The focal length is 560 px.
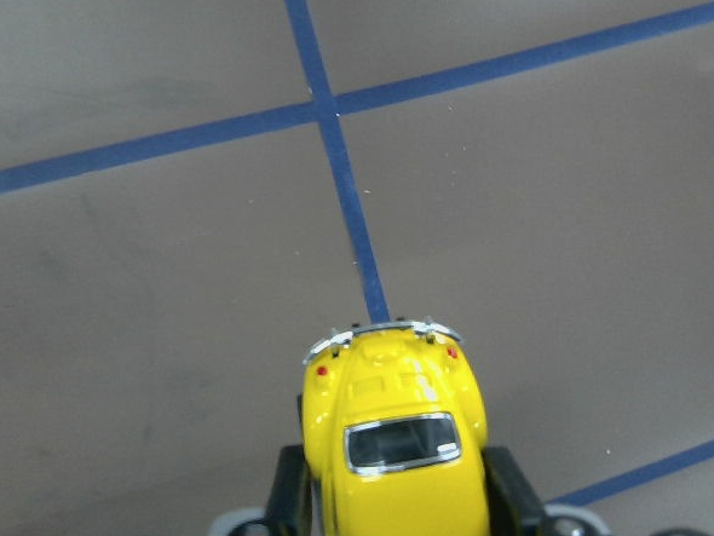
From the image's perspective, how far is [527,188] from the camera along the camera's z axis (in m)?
0.29

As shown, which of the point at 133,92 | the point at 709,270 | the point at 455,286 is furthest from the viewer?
the point at 709,270

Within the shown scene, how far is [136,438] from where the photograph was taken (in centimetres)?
27.1

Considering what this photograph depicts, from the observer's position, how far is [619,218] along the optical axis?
0.30 metres

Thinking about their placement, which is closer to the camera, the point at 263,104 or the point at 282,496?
the point at 282,496

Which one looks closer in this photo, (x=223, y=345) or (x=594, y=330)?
(x=223, y=345)

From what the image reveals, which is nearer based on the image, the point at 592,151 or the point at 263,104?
the point at 263,104

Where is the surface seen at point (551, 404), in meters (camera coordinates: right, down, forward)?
(0.105, 0.074, 0.304)

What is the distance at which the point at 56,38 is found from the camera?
25.5 centimetres

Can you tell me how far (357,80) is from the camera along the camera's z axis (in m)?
0.28

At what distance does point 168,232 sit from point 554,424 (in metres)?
0.23

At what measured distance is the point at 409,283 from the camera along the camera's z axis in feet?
0.94

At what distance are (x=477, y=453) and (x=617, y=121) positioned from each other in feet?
0.77

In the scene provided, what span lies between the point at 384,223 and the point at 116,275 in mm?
131

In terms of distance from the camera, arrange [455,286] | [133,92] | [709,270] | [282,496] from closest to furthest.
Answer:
[282,496], [133,92], [455,286], [709,270]

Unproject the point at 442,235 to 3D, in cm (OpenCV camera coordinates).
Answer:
(4.4, -1.7, 28.9)

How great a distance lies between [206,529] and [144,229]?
152 millimetres

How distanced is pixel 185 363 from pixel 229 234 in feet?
0.22

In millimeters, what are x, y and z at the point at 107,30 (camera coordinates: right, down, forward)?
(-115, -109, 258)

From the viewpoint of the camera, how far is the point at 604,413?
1.014 ft

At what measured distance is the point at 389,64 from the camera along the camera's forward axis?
28.0 cm

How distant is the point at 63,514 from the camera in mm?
269

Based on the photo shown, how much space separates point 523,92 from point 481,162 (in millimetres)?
42
